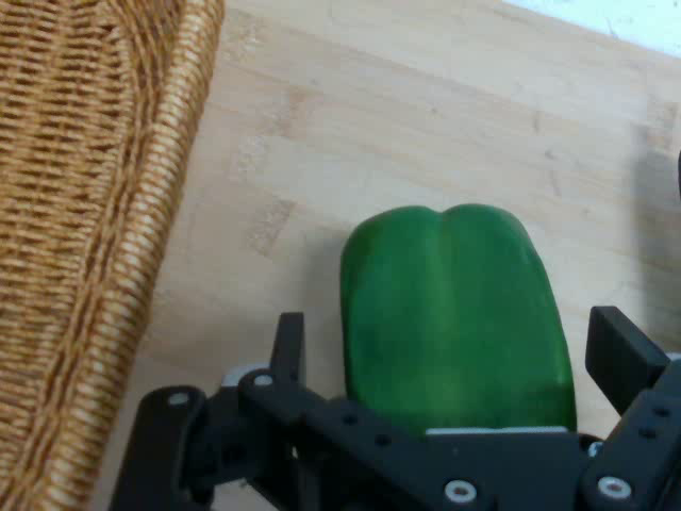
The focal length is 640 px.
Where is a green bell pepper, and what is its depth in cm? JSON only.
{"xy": [452, 309], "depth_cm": 17.5}
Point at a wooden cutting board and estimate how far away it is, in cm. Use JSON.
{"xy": [372, 128], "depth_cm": 25.3}
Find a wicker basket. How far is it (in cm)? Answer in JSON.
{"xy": [86, 213], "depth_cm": 23.3}
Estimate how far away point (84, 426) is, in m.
0.20
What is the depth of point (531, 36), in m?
0.27
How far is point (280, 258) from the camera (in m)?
0.23
